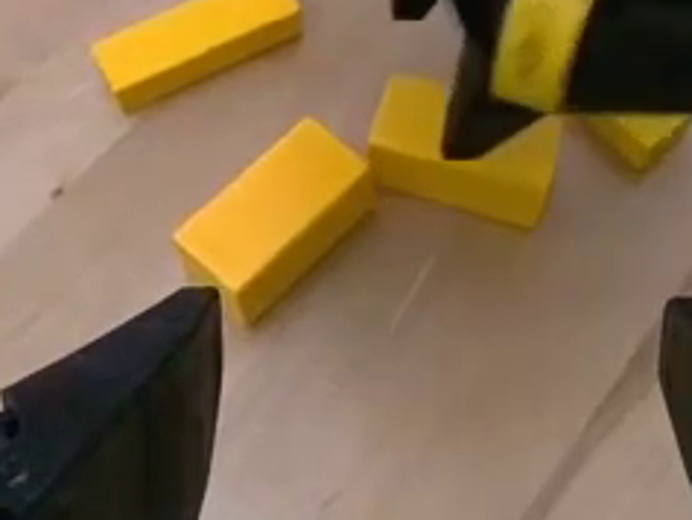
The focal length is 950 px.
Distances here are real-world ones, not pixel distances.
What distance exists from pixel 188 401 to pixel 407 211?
0.782 feet

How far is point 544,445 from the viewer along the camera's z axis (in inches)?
11.58

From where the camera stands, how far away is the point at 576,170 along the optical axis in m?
0.332

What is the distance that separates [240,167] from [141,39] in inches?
2.39

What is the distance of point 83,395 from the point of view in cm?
8.0

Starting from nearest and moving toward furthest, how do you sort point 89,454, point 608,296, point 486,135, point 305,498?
1. point 89,454
2. point 486,135
3. point 305,498
4. point 608,296

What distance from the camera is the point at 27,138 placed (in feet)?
1.117

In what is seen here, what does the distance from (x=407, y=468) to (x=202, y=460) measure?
0.657 feet

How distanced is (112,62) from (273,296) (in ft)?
0.350

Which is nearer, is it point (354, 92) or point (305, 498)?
point (305, 498)

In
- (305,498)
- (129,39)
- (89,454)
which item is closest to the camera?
(89,454)

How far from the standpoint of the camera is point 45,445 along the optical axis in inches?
2.81

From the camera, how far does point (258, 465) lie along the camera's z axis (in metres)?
0.294

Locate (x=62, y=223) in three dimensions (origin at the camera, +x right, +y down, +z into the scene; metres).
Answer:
(-0.098, -0.013, 0.327)

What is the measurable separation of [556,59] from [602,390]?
0.153 metres

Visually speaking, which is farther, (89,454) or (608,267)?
(608,267)

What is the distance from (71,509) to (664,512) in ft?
0.829

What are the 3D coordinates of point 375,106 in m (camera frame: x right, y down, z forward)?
(0.010, -0.056, 0.344)

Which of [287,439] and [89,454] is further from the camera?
[287,439]

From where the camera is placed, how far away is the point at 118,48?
338 mm

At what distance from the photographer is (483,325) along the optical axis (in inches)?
12.18

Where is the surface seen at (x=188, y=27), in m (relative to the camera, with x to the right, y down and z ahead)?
(-0.058, -0.085, 0.342)

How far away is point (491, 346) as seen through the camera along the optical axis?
1.006 ft
